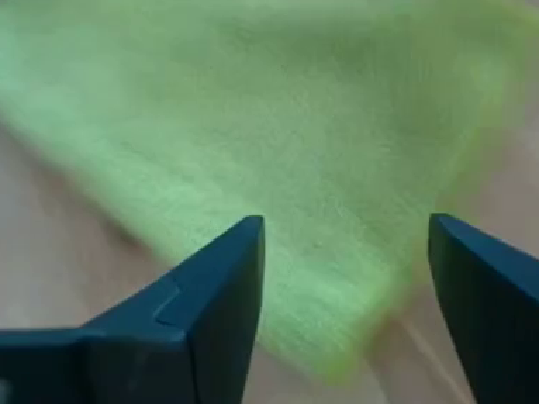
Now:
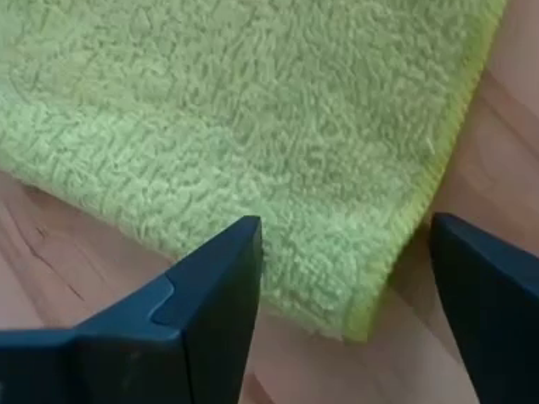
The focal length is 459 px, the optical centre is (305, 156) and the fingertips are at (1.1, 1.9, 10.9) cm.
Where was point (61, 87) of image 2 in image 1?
[158, 158]
